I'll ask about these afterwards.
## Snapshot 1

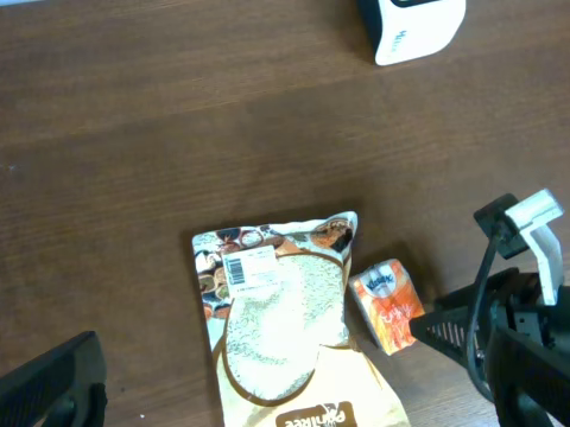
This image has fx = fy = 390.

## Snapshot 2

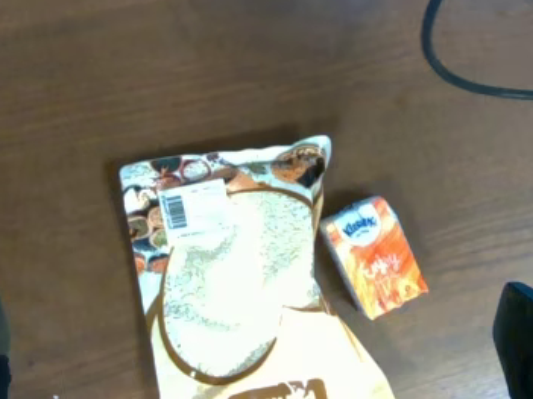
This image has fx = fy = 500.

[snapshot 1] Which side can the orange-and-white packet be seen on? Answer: Right.
